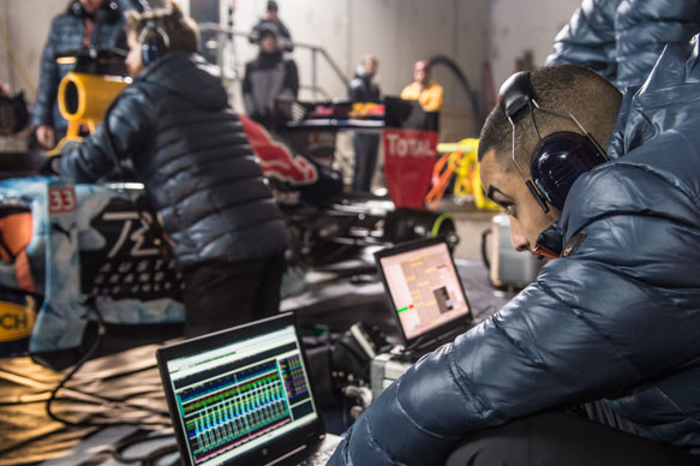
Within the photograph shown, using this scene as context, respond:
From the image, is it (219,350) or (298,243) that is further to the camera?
(298,243)

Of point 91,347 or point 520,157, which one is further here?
point 91,347

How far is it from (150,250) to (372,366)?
59.4 inches

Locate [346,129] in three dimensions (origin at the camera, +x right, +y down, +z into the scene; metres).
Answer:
(-0.02, -0.75, 5.27)

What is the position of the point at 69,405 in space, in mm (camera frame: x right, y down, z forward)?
(-1249, 768, 3269)

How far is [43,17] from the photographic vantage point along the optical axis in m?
8.01

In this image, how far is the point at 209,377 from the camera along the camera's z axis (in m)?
1.68

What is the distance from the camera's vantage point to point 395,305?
2353mm

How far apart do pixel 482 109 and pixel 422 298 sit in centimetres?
1376

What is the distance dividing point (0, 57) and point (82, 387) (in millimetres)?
5580

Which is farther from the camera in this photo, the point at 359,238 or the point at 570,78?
the point at 359,238

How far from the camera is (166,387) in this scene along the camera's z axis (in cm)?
157

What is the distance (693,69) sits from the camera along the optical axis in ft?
3.58

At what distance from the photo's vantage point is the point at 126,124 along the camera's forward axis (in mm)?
2810

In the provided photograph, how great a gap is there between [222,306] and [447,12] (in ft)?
43.3

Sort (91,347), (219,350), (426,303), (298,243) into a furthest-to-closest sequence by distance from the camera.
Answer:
(298,243)
(91,347)
(426,303)
(219,350)

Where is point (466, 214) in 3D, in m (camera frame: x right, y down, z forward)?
(1.21, -0.19, 7.47)

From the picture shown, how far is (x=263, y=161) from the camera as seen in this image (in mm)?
4544

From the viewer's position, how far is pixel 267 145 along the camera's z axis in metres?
4.57

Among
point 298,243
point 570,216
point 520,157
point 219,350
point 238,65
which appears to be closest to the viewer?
point 570,216

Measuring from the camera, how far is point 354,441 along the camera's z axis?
1.20 meters

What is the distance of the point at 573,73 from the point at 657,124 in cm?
31

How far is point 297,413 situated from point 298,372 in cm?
11
